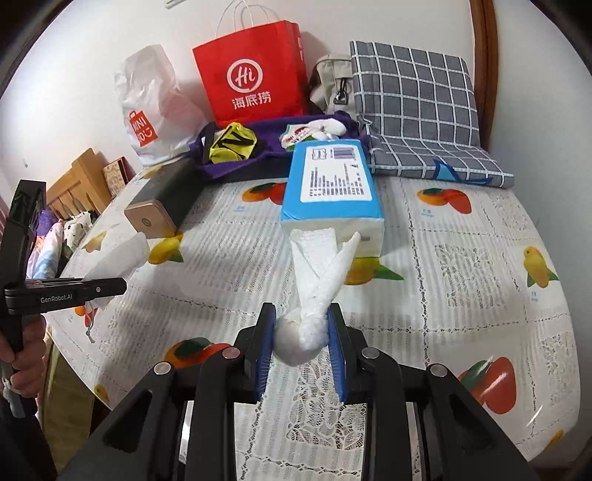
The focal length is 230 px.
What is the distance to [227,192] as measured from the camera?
335mm

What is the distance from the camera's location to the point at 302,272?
0.447 ft

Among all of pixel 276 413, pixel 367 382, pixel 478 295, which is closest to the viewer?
pixel 367 382

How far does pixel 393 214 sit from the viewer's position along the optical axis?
25.5cm

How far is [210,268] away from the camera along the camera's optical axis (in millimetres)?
241

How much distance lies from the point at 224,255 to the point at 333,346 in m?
0.194

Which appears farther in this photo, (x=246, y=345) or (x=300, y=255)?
(x=300, y=255)

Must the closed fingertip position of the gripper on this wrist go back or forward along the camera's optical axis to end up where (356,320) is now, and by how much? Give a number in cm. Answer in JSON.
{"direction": "forward", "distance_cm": 5.1}

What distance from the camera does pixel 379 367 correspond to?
66 millimetres

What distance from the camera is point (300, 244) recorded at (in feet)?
0.498

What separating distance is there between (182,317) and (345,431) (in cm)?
18.2

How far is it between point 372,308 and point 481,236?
175mm

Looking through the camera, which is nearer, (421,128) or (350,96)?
(421,128)

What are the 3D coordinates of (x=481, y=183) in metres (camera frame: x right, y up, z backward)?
(0.291, 0.110, -0.270)

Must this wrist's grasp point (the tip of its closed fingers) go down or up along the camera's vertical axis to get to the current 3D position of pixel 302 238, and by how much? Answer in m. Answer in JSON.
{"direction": "up", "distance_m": 0.045}

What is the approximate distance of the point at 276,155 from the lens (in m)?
0.307

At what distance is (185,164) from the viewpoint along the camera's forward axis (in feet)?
1.015

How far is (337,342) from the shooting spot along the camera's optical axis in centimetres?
8.3

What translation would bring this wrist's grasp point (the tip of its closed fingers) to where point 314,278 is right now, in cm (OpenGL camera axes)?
(0.7, 2.1, -0.3)

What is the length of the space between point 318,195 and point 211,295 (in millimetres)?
144

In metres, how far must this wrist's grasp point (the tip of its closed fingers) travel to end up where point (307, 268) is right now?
0.027

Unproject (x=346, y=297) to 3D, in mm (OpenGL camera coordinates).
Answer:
(40, -40, -195)

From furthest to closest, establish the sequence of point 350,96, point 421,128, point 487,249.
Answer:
point 350,96
point 421,128
point 487,249

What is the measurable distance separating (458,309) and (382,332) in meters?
0.077

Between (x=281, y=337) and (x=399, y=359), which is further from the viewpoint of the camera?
(x=399, y=359)

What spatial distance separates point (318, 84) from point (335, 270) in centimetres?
50.0

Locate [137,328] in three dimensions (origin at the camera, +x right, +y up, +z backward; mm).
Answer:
(-184, -87, -199)
